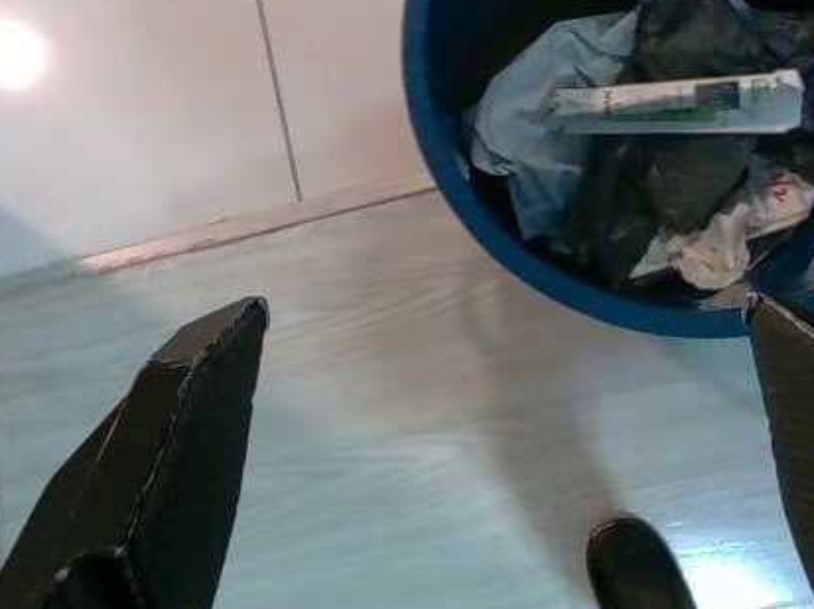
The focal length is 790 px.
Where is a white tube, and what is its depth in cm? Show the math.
Position in the image: (680, 101)
Opposite edges: (555, 122), (802, 100)
Size in the image = √((802 − 555)² + (122 − 100)²) = 248 px
Actual size ≈ 13.9 cm
Distance from the camera = focal length × actual size ÷ size in the image = 790 × 13.9 ÷ 248 = 44.3 cm
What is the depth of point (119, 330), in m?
0.698
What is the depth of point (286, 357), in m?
0.672
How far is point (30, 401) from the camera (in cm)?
70.1
